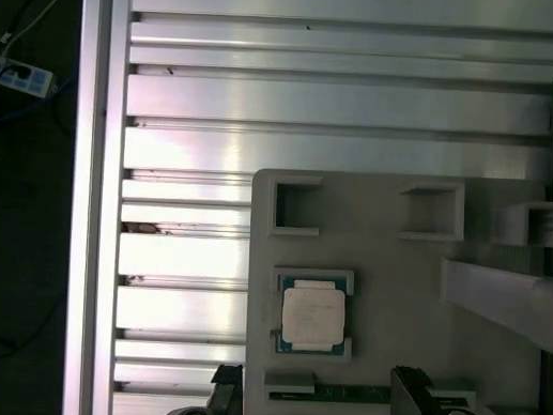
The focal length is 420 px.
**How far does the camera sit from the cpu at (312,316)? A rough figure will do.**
about 29 cm

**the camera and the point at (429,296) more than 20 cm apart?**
yes

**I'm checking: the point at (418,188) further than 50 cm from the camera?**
no

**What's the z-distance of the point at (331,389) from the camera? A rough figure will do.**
about 29 cm

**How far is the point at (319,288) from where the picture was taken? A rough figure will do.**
about 29 cm

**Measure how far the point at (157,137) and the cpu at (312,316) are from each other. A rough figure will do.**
about 17 cm

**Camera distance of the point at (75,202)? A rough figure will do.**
about 32 cm

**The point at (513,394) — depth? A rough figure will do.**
about 30 cm

